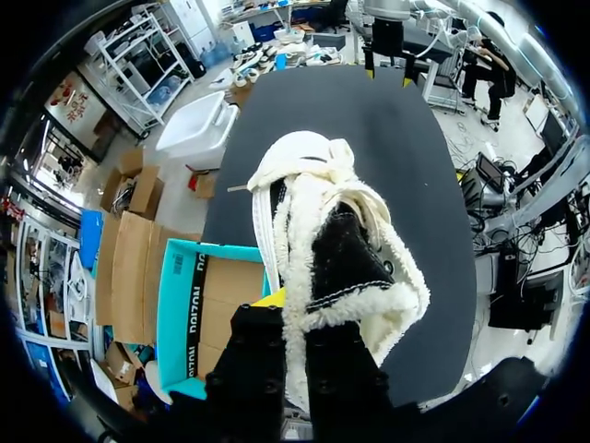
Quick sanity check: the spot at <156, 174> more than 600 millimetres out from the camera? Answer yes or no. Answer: Yes
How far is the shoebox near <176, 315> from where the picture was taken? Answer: About 311 millimetres
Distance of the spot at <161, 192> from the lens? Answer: About 1637 millimetres
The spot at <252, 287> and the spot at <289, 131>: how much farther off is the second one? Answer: About 143 millimetres
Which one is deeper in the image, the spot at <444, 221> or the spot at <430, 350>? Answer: The spot at <444, 221>
